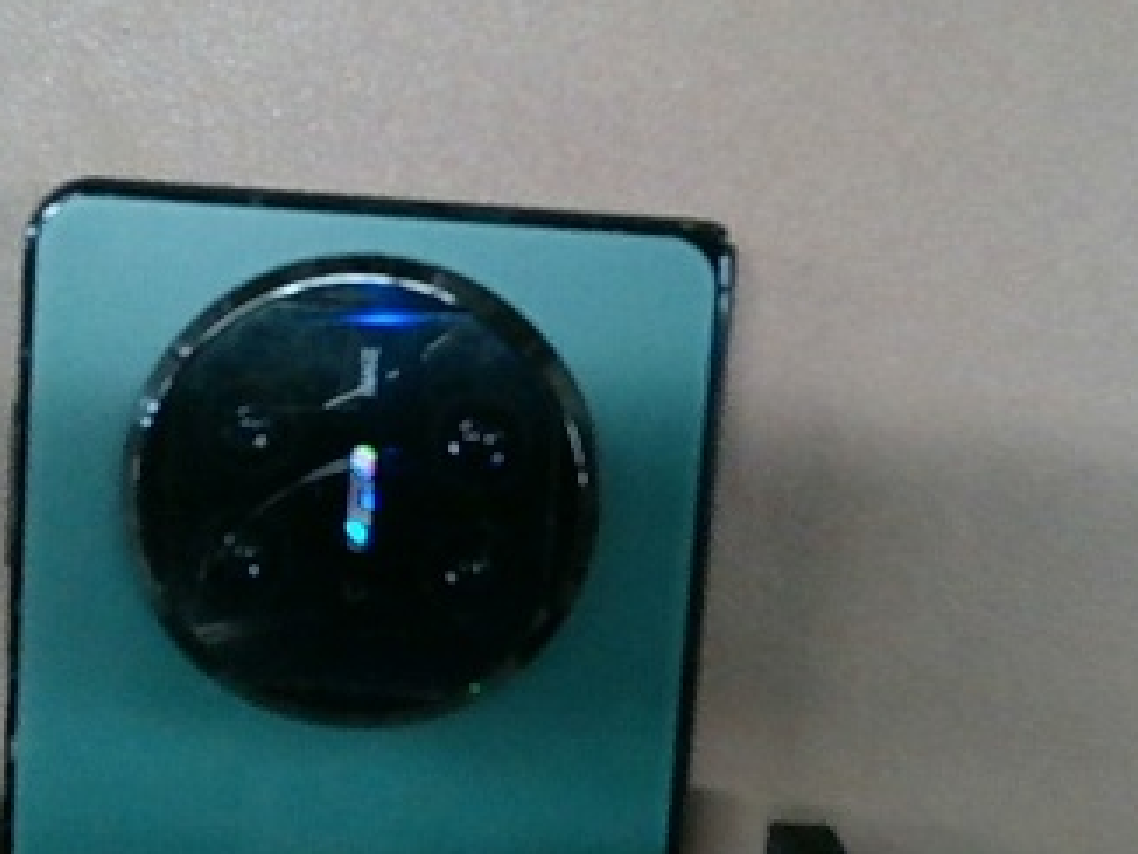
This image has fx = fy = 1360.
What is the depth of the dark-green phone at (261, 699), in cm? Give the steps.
Real size ≈ 6.9 cm
Endpoints: (13, 686), (688, 723)
Size in pixels = √((688 - 13)² + (723 - 686)²) = 676 px
Distance from the camera = focal length × real size / size in pixels = 1360 × 6.9 / 676 = 13.9 cm
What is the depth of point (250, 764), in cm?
13.8
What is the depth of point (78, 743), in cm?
13.7
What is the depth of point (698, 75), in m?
0.143
